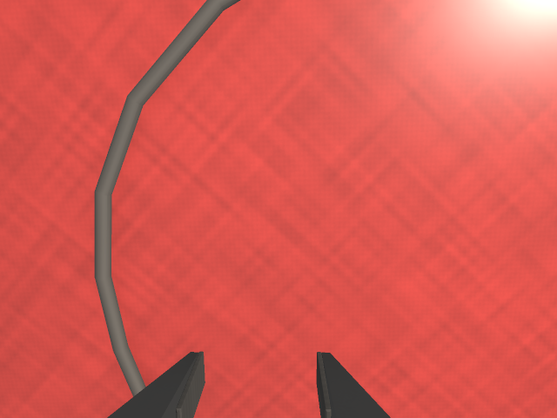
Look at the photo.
Work out how far the spot at (62,105) is from the camera's viewpoint.
(1) 0.075 m
(2) 0.043 m
(3) 0.225 m
(4) 0.130 m
4
depth from camera for the spot at (360,380)
(1) 0.100 m
(2) 0.151 m
(3) 0.067 m
2
Distance, the spot at (482,208) to the spot at (499,25)?
(1) 0.063 m
(2) 0.335 m
(3) 0.192 m
(4) 0.110 m
1
Find the depth of the spot at (499,25).
(1) 0.121 m
(2) 0.250 m
1
What distance separates the spot at (360,380) from the spot at (227,83)?
(1) 0.252 m
(2) 0.947 m
(3) 0.130 m
(4) 0.489 m
3
what's the real distance the spot at (541,95) to the spot at (345,185)
(1) 0.019 m
(2) 0.074 m
(3) 0.037 m
(4) 0.149 m
2
Please report the distance between the lens and the spot at (227,83).
(1) 0.127 m
(2) 0.089 m
1
What's the distance to the spot at (482,208) from the camera position?
(1) 0.078 m
(2) 0.134 m
(3) 0.045 m
(4) 0.233 m
2
